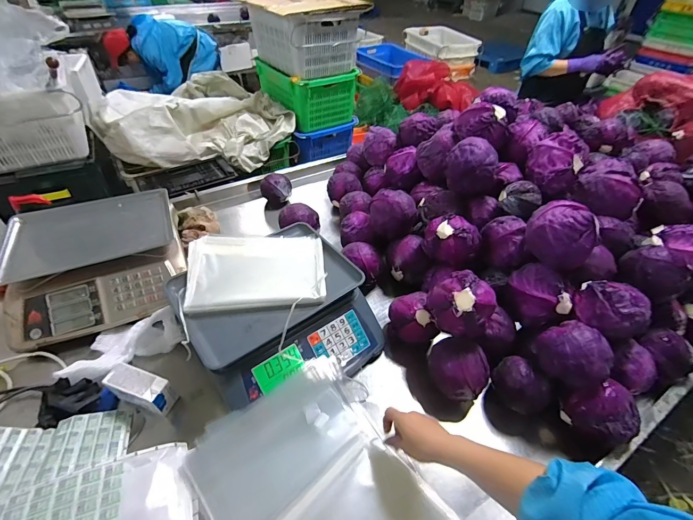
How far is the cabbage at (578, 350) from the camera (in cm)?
58.2
